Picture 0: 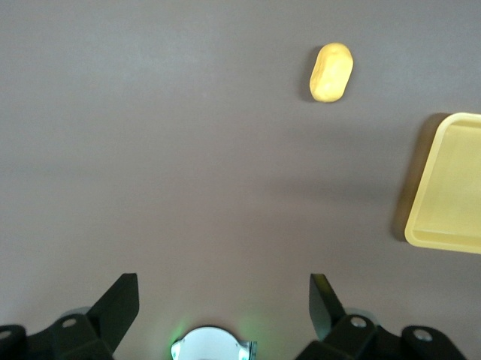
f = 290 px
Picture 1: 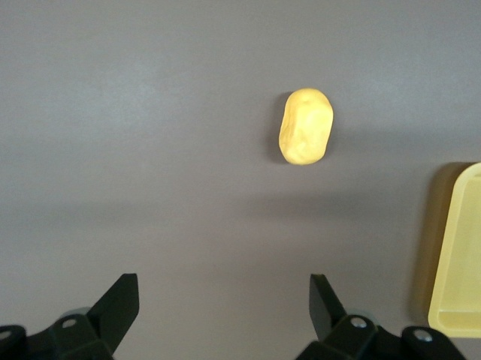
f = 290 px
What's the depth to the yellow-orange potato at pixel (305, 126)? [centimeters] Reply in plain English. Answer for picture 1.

Roughly 33.5 centimeters from the viewpoint.

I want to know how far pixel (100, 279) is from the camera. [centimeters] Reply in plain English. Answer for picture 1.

Close to 43.8 centimeters.

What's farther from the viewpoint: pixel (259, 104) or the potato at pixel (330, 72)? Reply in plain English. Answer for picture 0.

Pixel (259, 104), it's more distant.

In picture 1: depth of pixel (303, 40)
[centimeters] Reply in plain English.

About 36.6 centimeters.

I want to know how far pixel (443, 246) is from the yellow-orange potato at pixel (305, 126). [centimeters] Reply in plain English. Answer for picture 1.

26.3 centimeters

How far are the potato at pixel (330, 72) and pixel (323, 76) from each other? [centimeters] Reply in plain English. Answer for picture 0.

It comes to 1.2 centimeters.

